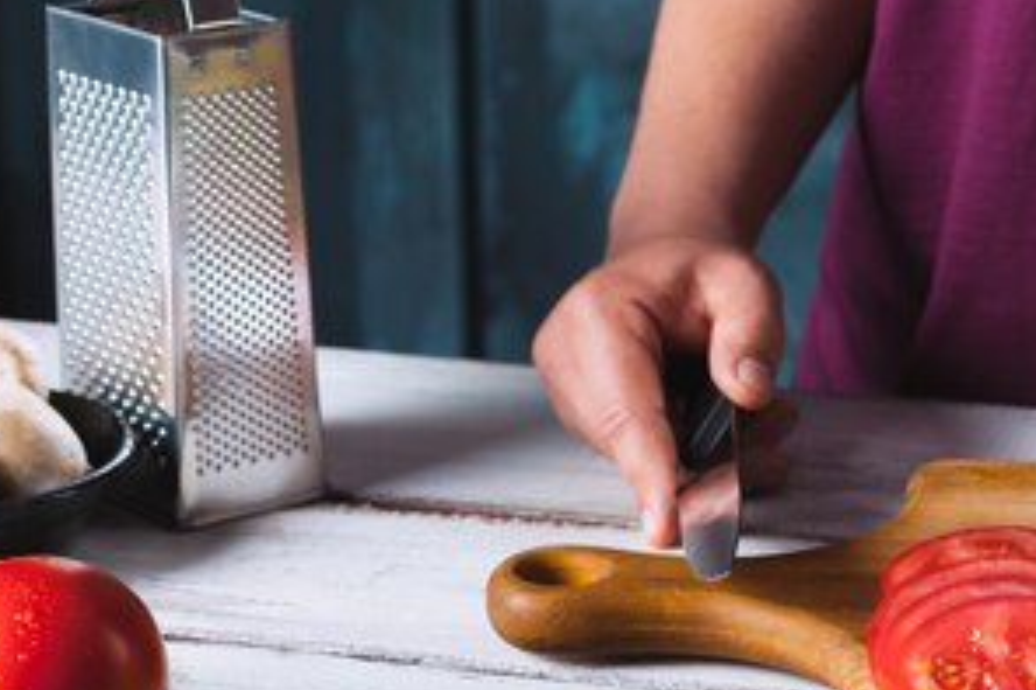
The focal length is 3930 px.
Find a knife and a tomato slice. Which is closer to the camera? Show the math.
Knife: pixel (708, 471), depth ≈ 126.4 cm
Tomato slice: pixel (1006, 663), depth ≈ 112.2 cm
Compare the depths: 112.2 < 126.4
Answer: tomato slice
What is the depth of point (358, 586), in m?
1.248
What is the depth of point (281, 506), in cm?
131.6
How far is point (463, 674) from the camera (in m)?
1.182
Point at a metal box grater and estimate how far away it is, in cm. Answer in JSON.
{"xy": [180, 215], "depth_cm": 125.6}
